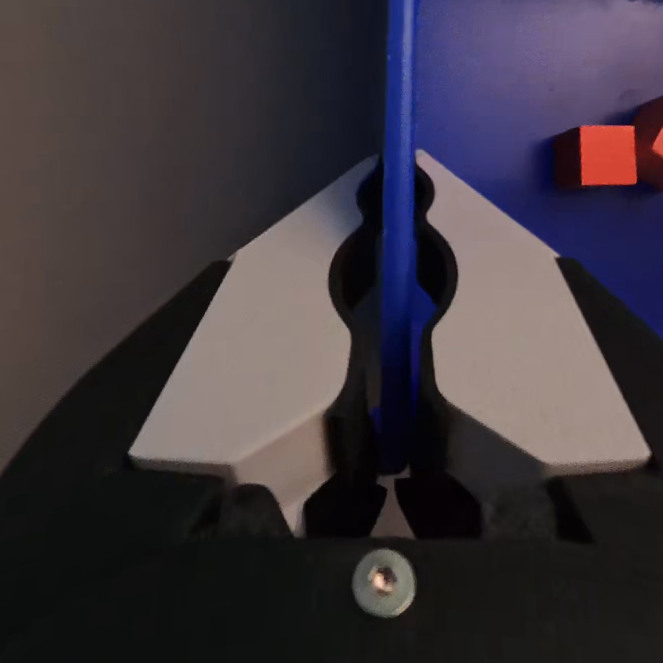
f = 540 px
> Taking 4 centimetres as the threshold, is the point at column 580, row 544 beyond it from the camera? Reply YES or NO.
YES
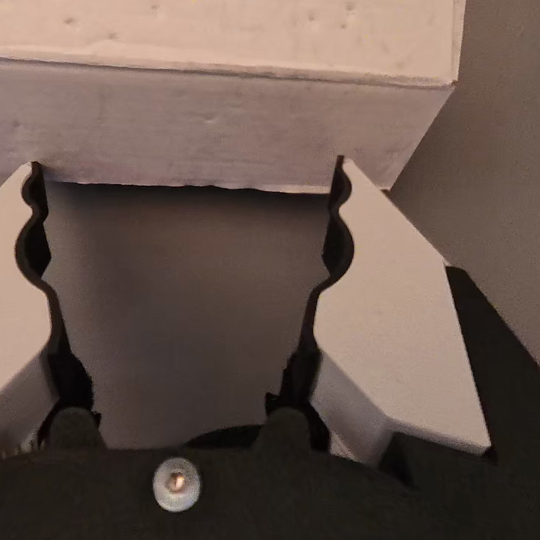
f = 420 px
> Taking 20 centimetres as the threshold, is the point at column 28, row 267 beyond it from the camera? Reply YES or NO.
NO
